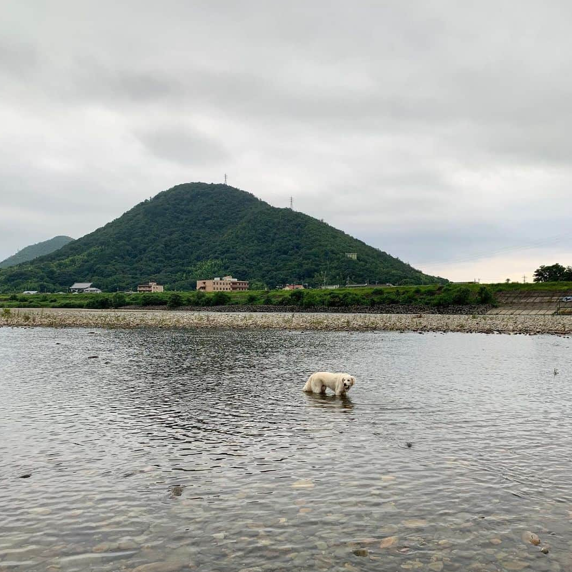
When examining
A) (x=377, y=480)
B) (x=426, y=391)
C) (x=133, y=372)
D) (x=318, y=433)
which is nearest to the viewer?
(x=377, y=480)

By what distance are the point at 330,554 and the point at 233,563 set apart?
140 cm

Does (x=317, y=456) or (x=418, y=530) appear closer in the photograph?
(x=418, y=530)

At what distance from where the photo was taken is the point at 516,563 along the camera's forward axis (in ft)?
21.3

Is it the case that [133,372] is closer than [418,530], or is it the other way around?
[418,530]

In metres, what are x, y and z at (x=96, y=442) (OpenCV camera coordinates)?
(-4.95, 4.09, 12.08)

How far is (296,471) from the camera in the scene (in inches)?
392

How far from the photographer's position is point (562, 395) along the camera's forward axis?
1876 cm

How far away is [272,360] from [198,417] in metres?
15.8

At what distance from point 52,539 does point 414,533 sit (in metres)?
5.62

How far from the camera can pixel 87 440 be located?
1222 cm

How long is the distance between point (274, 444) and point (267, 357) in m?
20.6

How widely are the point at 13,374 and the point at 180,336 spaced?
2766 centimetres

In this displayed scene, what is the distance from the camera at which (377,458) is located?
1076 cm

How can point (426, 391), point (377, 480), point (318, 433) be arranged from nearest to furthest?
point (377, 480)
point (318, 433)
point (426, 391)

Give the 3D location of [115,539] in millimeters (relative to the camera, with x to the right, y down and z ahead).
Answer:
(-2607, 3887, 7082)

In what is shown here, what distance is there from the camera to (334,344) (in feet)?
143

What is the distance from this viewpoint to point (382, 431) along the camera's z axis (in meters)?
13.2

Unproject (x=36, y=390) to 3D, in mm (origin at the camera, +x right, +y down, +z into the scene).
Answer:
(-10376, 4372, 19232)

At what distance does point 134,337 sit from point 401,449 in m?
44.2

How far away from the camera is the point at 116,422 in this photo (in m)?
14.2

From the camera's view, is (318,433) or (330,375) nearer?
(318,433)

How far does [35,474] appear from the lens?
385 inches
